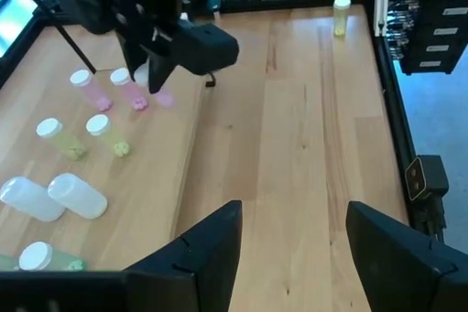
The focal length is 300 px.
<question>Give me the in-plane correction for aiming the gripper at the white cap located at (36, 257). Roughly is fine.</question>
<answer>Left: 23 cm and down: 12 cm</answer>
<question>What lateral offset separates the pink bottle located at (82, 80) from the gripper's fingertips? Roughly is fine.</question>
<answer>Left: 26 cm</answer>
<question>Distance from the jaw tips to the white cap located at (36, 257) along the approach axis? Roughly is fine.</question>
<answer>13 cm</answer>
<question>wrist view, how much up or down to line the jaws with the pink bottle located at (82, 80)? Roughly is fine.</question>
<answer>Up: 3 cm</answer>
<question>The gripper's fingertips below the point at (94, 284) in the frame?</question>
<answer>No</answer>
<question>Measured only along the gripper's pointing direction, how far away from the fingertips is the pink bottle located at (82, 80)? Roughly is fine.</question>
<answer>32 cm</answer>
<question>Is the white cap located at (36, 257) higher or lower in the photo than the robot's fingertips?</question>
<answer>Lower</answer>
